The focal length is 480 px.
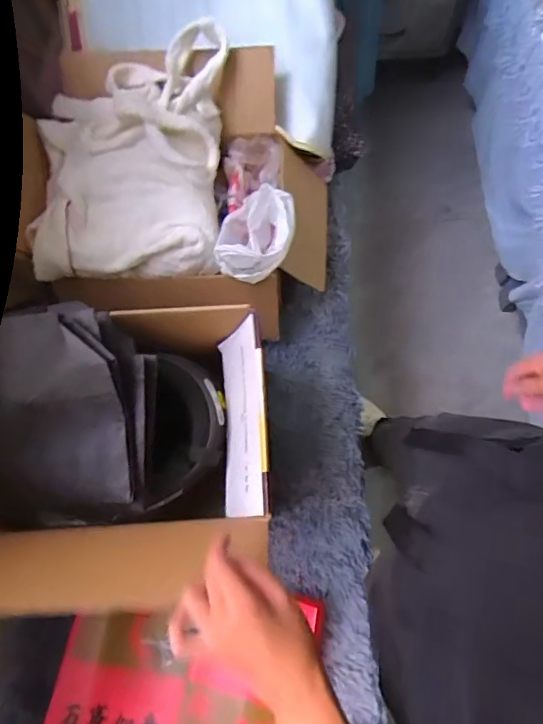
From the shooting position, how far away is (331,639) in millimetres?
756

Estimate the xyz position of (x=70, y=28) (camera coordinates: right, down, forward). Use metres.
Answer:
(-0.361, -0.601, 0.859)

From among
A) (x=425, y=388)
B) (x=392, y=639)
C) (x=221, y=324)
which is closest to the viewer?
(x=392, y=639)

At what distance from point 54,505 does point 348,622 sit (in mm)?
488

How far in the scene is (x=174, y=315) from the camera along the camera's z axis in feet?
2.126

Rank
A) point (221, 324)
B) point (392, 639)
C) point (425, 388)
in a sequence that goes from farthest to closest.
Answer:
point (425, 388)
point (221, 324)
point (392, 639)

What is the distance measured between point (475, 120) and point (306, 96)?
0.989 m

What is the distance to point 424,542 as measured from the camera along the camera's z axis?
433 mm

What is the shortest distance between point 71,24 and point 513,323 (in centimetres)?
141.1

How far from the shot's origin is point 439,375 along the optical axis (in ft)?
4.933

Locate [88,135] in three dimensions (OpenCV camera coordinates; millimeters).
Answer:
(-299, -370, 779)

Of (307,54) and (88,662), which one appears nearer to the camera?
(88,662)

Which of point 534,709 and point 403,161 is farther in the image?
point 403,161

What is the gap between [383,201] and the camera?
5.133 feet

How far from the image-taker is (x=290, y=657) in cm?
37.6

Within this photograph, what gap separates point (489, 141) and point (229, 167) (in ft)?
3.289

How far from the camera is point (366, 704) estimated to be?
2.374ft

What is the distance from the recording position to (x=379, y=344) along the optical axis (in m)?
1.521

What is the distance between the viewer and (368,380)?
148.4 centimetres

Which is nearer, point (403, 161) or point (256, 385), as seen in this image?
point (256, 385)

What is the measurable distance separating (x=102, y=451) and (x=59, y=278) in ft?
1.119

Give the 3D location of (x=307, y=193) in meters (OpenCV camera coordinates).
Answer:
(0.071, -0.335, 0.947)

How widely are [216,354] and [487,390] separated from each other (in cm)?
105.3
